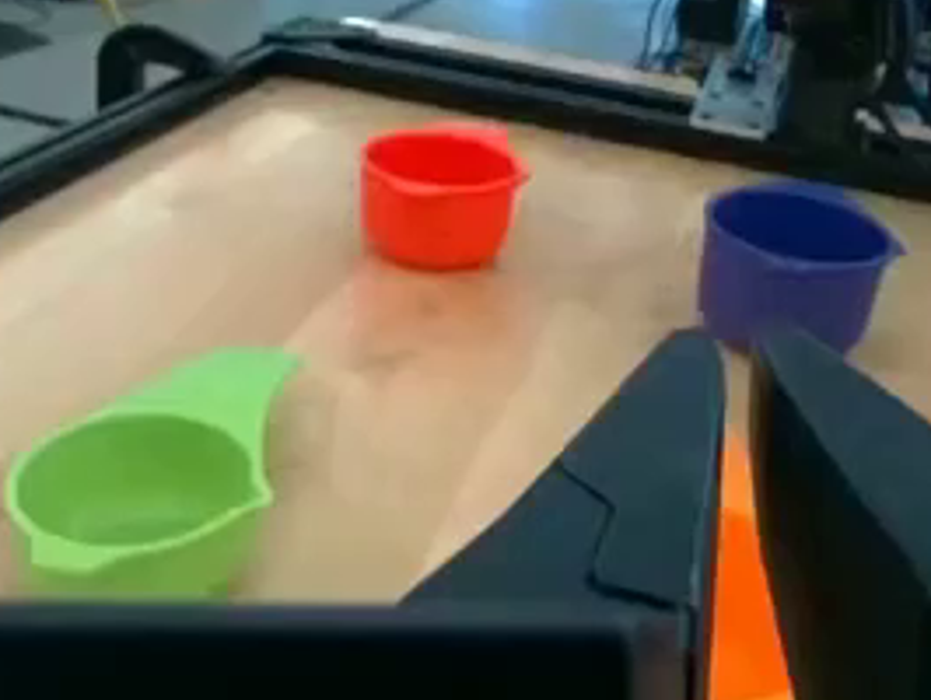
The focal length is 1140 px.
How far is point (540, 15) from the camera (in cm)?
373.1
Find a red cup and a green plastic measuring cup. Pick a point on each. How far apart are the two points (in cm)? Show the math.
Red cup: pixel (421, 197), depth ≈ 50.6 cm
Green plastic measuring cup: pixel (141, 498), depth ≈ 33.6 cm
Offset in the image plane ≈ 10.4 cm
Depth offset = 50.6 - 33.6 = 17.0 cm
Straight-line distance = √(offset in the image plane² + depth offset²) = √(10.4² + 17.0²) = 19.9 cm
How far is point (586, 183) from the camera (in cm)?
66.0
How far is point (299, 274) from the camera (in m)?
0.50
